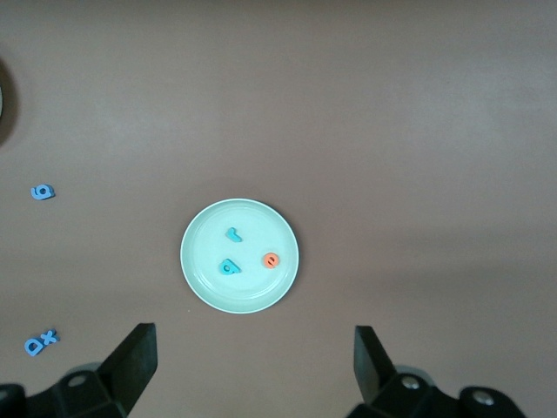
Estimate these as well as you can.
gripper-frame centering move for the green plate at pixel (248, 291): left 42 millimetres, down 131 millimetres
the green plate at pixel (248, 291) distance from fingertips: 438 millimetres
